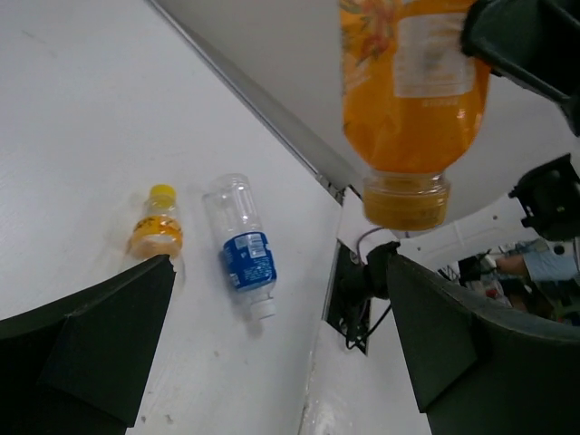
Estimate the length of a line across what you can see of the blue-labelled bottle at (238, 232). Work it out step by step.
Real span ≈ 20.6 cm
Opposite edges: (221, 177), (266, 316)
Span in pixels = √((266 − 221)² + (316 − 177)²) = 146 px
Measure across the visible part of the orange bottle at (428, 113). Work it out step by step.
Real span ≈ 5.5 cm
Opposite edges: (344, 116), (482, 112)
Span in pixels = √((482 − 344)² + (116 − 112)²) = 138 px
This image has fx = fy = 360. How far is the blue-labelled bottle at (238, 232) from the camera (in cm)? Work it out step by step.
Distance from the camera = focal length × real span / span in pixels = 360 × 20.6 / 146 = 50.8 cm
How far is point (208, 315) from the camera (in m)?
0.449
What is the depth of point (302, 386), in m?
0.512
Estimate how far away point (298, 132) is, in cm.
82.1
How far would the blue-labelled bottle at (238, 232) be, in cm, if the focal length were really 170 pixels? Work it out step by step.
Distance from the camera = focal length × real span / span in pixels = 170 × 20.6 / 146 = 24.0 cm
